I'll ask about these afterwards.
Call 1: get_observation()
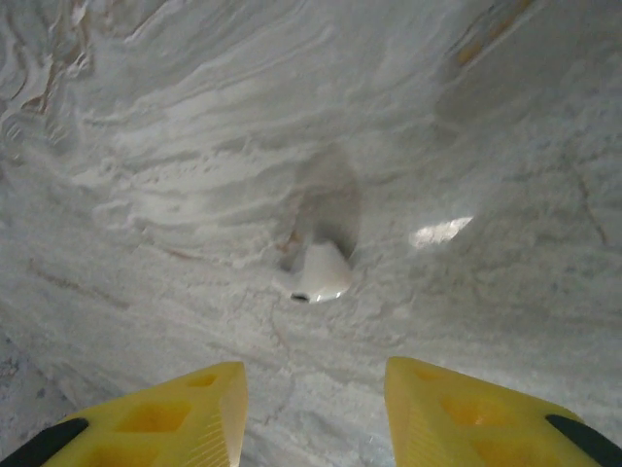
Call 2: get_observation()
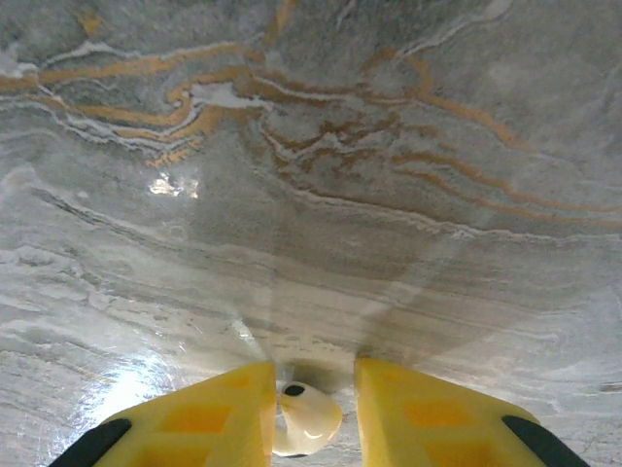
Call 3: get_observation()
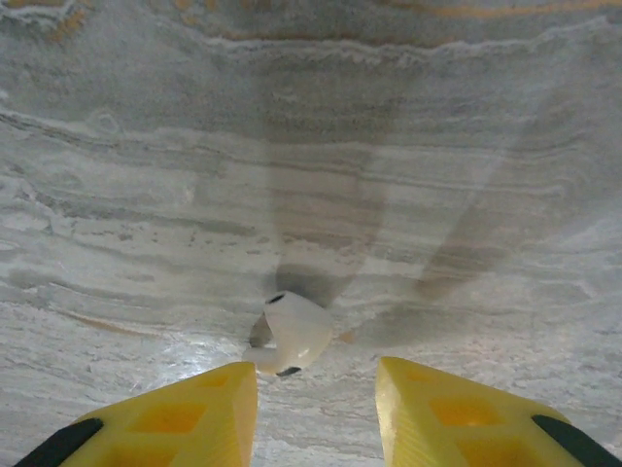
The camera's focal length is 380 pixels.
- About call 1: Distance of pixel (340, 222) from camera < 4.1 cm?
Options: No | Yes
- No
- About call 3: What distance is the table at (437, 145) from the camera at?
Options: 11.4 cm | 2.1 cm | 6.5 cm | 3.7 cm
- 6.5 cm
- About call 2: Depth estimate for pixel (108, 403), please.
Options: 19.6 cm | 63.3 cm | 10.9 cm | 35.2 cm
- 10.9 cm
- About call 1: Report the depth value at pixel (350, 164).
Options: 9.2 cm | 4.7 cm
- 9.2 cm
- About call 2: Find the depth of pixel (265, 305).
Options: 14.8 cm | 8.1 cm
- 8.1 cm
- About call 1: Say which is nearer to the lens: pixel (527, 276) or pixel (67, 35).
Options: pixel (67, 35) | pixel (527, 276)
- pixel (527, 276)
